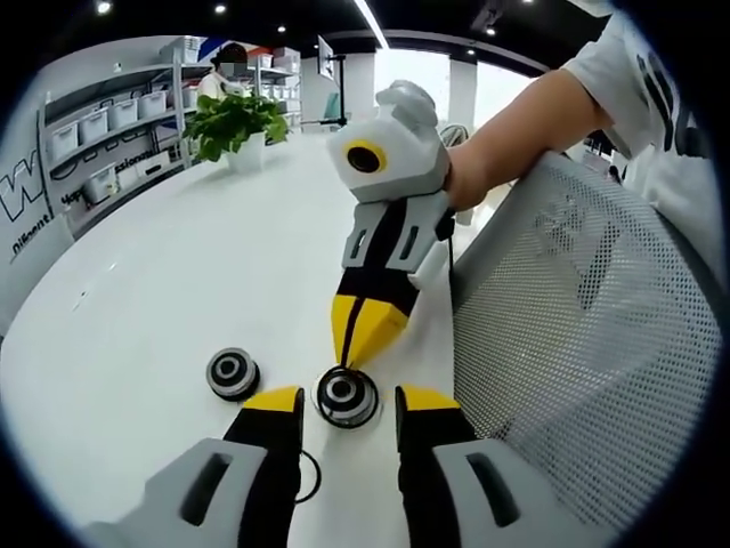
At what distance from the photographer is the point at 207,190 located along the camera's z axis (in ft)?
1.871

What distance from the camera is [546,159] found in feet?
0.565

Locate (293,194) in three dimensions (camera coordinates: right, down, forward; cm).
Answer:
(-14.0, -17.5, 47.4)

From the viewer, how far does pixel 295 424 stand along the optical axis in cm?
7.6

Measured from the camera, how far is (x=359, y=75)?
3.662m

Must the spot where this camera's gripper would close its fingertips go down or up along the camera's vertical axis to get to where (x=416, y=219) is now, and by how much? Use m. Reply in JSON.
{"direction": "up", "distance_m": 0.097}

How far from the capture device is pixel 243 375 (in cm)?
15.3

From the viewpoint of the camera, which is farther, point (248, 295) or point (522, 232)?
point (248, 295)

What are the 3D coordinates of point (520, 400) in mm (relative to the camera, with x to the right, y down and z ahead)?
(129, 98, 145)

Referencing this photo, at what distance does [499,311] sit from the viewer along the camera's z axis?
0.210m

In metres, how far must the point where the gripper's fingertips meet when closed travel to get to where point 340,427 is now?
0.054

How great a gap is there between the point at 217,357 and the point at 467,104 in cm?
576.1

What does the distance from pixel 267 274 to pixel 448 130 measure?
2.891 ft

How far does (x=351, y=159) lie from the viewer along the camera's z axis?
0.148m

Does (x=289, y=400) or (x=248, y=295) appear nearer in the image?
(x=289, y=400)

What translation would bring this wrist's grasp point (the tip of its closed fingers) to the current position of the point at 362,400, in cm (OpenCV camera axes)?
(-0.2, 2.2, 3.0)

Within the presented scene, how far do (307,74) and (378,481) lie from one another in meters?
5.626

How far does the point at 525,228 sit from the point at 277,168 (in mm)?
709

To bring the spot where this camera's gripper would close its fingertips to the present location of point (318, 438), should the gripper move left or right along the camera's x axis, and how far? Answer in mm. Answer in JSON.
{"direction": "left", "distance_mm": 32}

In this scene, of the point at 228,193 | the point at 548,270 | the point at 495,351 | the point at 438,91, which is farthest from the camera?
the point at 438,91

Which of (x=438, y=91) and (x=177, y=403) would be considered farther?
(x=438, y=91)

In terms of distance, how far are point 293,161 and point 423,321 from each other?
2.425 ft

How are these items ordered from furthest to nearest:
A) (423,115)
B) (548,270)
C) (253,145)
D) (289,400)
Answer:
1. (253,145)
2. (548,270)
3. (423,115)
4. (289,400)

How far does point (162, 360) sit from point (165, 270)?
6.85 inches

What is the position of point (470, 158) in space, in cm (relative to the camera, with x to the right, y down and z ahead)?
(10.1, -11.1, 18.7)

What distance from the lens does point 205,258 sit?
29.8 centimetres

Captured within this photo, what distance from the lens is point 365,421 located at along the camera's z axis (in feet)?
0.478
